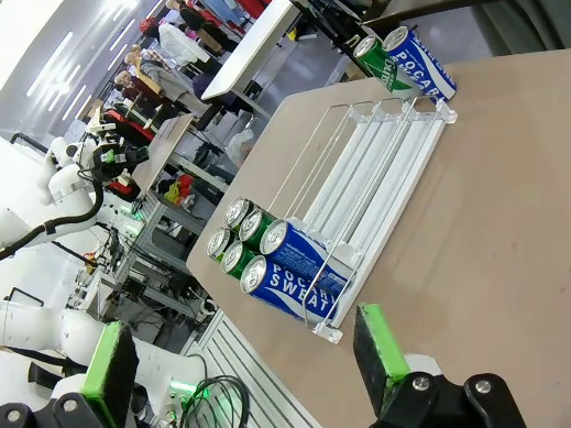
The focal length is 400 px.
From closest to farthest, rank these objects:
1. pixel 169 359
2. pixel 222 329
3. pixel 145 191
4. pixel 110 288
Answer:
pixel 169 359
pixel 222 329
pixel 145 191
pixel 110 288

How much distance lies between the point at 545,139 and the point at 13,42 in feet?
14.01

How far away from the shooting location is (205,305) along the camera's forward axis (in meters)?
2.73

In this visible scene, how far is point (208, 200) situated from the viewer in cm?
353.9

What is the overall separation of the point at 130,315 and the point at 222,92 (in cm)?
209.3

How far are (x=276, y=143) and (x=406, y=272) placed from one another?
640mm

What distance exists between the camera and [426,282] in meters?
0.46

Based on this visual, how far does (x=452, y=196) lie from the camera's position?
49.0cm

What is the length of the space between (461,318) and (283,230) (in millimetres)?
235

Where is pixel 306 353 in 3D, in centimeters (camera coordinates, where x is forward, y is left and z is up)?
(55.3, -3.2, -20.1)

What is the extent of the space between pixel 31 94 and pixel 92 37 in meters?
0.96

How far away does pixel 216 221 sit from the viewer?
1.11 meters

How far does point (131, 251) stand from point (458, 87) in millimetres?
2280

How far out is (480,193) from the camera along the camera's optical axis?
18.00 inches

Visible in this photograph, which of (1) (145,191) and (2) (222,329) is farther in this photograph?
(1) (145,191)

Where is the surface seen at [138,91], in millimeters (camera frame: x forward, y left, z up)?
(4451, 1764, 1481)

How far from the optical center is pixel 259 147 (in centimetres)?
112.8

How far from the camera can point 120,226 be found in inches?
102.12

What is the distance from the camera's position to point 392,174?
60.0 centimetres

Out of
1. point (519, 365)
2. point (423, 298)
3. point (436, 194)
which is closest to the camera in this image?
point (519, 365)

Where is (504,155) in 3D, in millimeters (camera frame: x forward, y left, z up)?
(449, -276, 73)

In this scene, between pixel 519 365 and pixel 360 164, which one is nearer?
pixel 519 365

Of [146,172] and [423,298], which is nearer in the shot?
[423,298]
